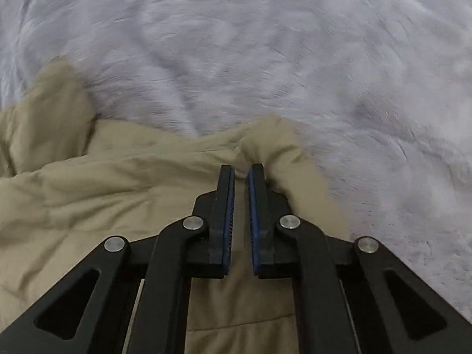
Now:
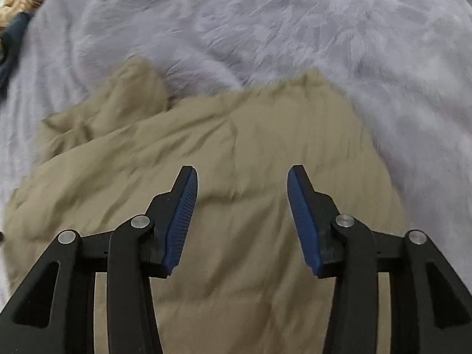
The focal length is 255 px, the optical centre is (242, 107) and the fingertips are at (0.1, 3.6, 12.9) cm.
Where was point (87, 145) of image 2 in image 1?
[1, 184]
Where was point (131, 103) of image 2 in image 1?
[39, 134]
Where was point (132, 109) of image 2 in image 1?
[41, 142]
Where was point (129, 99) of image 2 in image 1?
[36, 128]
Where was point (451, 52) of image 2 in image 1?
out of view
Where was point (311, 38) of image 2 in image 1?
[292, 49]
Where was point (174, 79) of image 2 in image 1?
[103, 91]
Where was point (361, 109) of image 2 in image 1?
[353, 179]
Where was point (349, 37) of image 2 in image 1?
[350, 54]
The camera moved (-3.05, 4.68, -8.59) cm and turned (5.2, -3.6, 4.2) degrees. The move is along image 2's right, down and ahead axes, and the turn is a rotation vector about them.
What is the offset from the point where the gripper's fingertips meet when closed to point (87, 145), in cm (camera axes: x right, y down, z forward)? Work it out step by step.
Same point in image 1: (1, 184)
Lens distortion: too large to triangulate
Depth ≈ 23.8 cm
Right of the camera ≈ -16.9 cm
Down from the camera ≈ 4.2 cm
From the fingertips = (right, down, depth) - fingertips = (-16.9, 4.2, 23.8) - (0.1, 3.6, 12.9) = (-17.0, 0.6, 10.9) cm
Between the fingers? no
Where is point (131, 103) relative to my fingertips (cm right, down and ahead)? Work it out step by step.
Same point in image 1: (39, 134)
Lens distortion: too large to triangulate
Depth ≈ 23.8 cm
Right of the camera ≈ -11.2 cm
Down from the camera ≈ -0.3 cm
From the fingertips = (right, down, depth) - fingertips = (-11.2, -0.3, 23.8) - (0.1, 3.6, 12.9) = (-11.3, -3.9, 10.9) cm
Between the fingers? no
